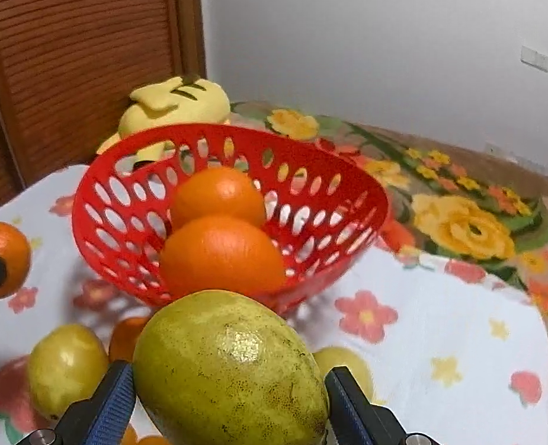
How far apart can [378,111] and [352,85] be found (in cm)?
20.9

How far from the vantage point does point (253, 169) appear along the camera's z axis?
0.371 meters

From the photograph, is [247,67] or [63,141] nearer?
[63,141]

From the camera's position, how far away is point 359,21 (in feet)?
5.719

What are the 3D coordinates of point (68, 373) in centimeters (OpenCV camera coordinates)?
(-12.0, 8.6, 17.6)

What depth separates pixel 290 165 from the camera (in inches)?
14.16

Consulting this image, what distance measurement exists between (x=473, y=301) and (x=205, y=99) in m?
1.030

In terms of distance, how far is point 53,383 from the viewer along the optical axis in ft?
0.555

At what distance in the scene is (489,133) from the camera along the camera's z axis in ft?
5.768

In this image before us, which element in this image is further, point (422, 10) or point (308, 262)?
point (422, 10)

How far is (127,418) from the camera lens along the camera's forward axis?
0.093m

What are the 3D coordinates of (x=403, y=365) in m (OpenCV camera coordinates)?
(0.102, 0.105, 0.252)

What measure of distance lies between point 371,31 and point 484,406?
1968 mm

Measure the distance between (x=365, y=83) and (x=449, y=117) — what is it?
504mm

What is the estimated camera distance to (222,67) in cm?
223.4

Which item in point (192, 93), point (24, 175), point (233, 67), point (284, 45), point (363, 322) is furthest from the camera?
point (233, 67)

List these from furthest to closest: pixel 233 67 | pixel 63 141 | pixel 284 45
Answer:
pixel 233 67 > pixel 284 45 > pixel 63 141

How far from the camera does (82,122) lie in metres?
0.915

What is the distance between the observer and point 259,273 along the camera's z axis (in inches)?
9.48

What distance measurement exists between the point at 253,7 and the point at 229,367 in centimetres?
226.5

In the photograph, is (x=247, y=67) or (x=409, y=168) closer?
(x=409, y=168)

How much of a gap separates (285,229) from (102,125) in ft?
2.875

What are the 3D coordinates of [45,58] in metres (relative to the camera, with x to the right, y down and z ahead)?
(-0.561, -0.449, 0.737)
